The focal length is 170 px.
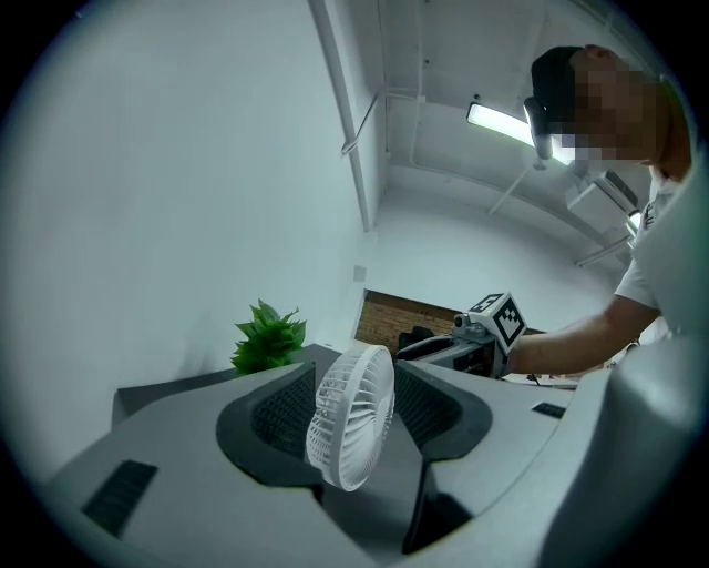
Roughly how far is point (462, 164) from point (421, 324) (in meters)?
2.276

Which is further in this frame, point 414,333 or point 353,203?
point 414,333

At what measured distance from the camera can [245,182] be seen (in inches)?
16.23

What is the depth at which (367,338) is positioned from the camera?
2.206 m

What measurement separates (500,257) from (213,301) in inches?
119.21

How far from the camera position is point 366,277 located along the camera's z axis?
84.79 inches

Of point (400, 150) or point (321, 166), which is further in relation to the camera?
point (400, 150)

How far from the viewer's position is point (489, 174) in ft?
5.600

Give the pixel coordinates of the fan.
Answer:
(352, 417)

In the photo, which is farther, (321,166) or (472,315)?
(321,166)

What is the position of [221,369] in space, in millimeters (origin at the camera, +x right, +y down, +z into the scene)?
(-463, 306, 459)

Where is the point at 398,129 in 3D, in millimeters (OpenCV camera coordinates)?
(567, -1931, 1633)

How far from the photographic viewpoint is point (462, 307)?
77.14 inches

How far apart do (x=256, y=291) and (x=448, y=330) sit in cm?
229.0

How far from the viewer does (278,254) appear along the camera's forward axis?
2.203 feet

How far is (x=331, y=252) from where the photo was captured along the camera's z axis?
1.242m

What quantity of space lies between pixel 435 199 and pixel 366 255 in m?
1.483

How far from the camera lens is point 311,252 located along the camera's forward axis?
0.948 m
